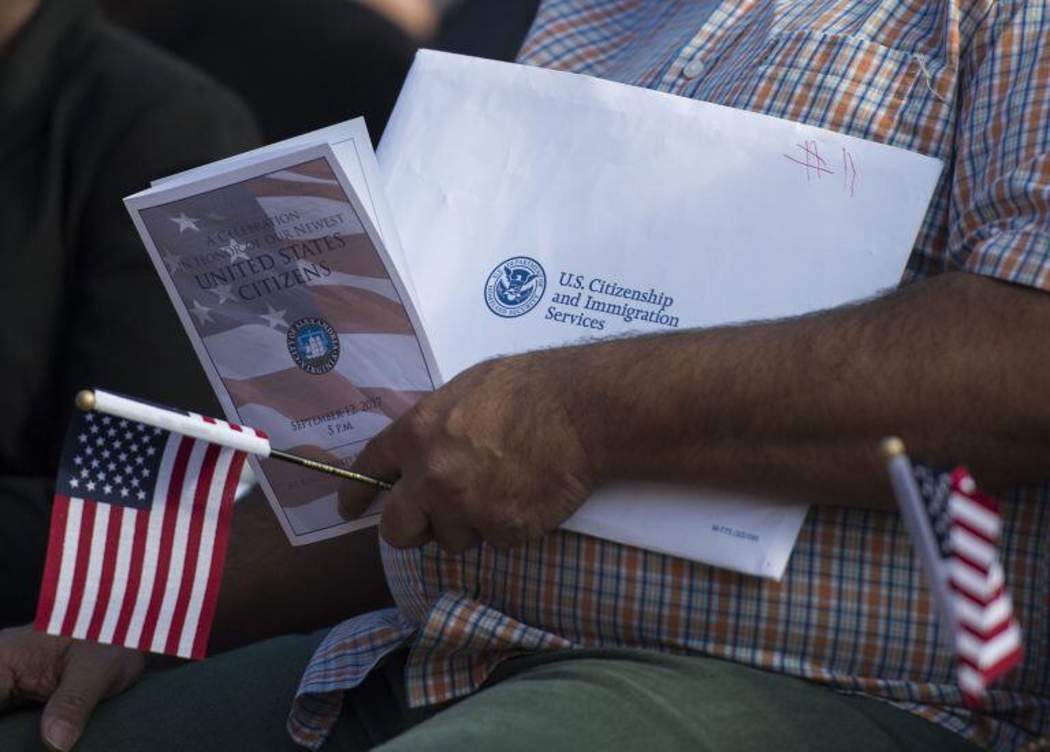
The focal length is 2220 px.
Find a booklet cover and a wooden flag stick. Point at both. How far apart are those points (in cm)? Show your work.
Booklet cover: pixel (290, 313), depth ≈ 130.1 cm
Wooden flag stick: pixel (208, 431), depth ≈ 124.2 cm
Difference across the image ≈ 7.8 cm
Depth difference = 130.1 - 124.2 = 5.9 cm
Straight-line distance = sqrt(difference across the image^2 + depth difference^2) = sqrt(7.8^2 + 5.9^2) = 9.8 cm
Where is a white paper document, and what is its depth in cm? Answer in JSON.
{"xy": [633, 241], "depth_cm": 132.8}
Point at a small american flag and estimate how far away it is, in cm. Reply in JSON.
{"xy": [961, 570], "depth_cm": 103.5}
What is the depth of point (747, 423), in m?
1.233
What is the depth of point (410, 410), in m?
1.280
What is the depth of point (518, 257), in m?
1.334
